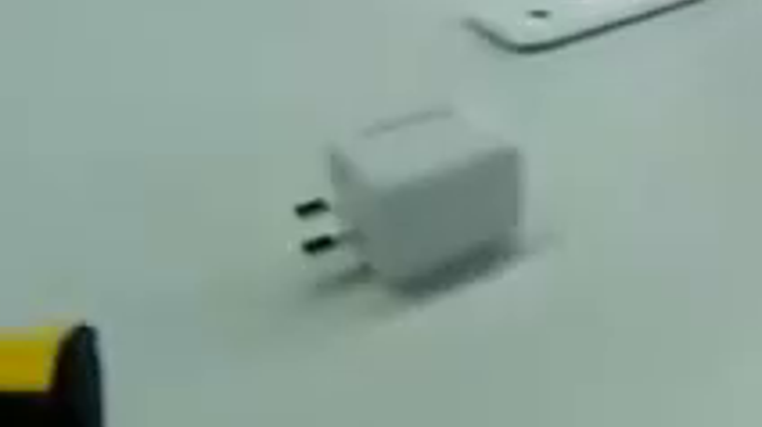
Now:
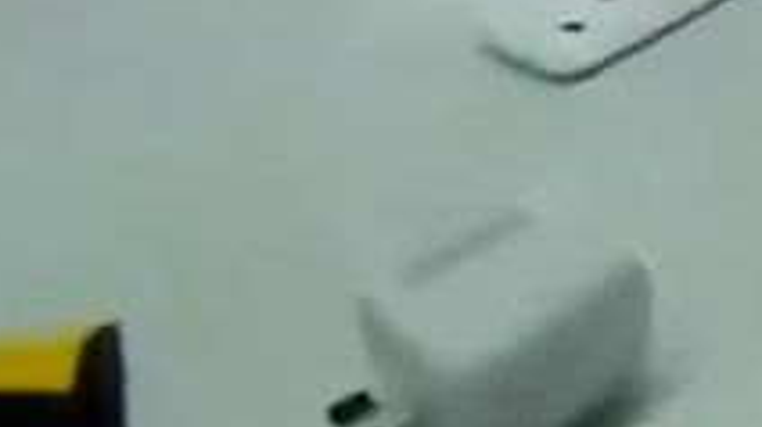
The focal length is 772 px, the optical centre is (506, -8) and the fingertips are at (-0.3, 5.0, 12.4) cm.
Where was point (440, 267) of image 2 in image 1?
[389, 135]
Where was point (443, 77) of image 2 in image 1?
[429, 39]
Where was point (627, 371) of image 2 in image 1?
[505, 232]
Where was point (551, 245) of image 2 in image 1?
[466, 131]
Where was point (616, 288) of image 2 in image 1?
[497, 165]
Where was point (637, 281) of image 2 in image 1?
[519, 163]
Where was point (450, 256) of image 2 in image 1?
[398, 130]
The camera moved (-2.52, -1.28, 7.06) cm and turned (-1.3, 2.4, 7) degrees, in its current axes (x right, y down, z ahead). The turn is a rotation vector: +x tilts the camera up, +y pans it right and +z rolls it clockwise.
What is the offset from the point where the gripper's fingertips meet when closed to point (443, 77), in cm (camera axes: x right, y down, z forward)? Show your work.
Same point in image 1: (429, 39)
Lens distortion: small
With the camera's turn undone = (429, 39) rotated by (1.3, -2.4, -7) degrees = (402, 33)
Parallax in y = 33 - 77 = -44 px
Pixels from centre = 33 - (-8) = 41 px
Depth = (focal length * move down - pixels from centre * move ahead) / parallax = (772 * (-1.28) - 41 * 7.06) / (-44) = (-988.16 - 289.46) / (-44) = -1277.62 / (-44) = 29.0 cm
Right of the camera = (x - centre x) * depth / focal length = (443 - 506) * 29.0 / 772 = -2.4 cm
Down from the camera = (y - centre y) * depth / focal length = (77 - (-8)) * 29.0 / 772 = 3.2 cm
From the fingertips = (right, down, depth) - fingertips = (-2.4, 3.2, 29.0) - (-0.3, 5.0, 12.4) = (-2.1, -1.8, 16.6) cm
Between the fingers? no
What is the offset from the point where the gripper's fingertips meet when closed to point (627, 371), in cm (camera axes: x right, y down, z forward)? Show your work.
Same point in image 1: (505, 232)
Lens distortion: too large to triangulate
Estimated depth ~ 13.8 cm
Right of the camera ~ 2.4 cm
Down from the camera ~ 7.5 cm
From the fingertips = (right, down, depth) - fingertips = (2.4, 7.5, 13.8) - (-0.3, 5.0, 12.4) = (2.7, 2.5, 1.4) cm
Between the fingers? no
